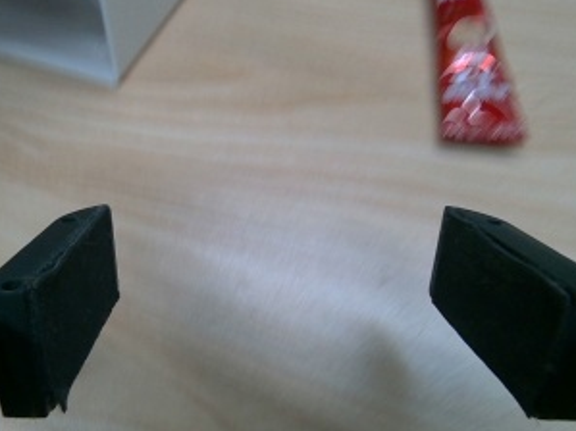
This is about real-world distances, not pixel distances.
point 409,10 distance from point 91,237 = 0.185 m
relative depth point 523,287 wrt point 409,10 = -0.126 m
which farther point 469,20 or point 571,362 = point 469,20
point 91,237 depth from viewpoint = 0.082 m
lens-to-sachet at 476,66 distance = 0.169 m
